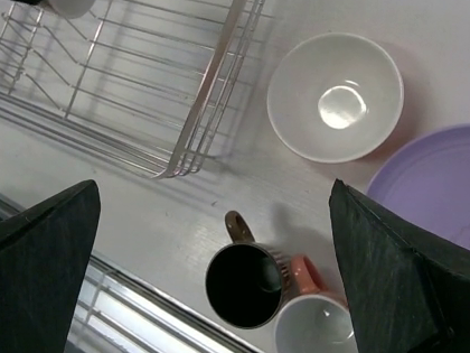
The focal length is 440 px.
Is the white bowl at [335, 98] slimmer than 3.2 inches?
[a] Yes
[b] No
[b] No
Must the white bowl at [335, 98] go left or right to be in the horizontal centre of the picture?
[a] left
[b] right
[a] left
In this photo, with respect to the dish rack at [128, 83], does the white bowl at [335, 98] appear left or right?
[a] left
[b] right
[b] right
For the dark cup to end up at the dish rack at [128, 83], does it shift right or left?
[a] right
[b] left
[b] left
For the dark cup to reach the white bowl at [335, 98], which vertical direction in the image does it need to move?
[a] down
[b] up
[b] up
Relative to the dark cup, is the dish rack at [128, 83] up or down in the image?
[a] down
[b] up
[b] up
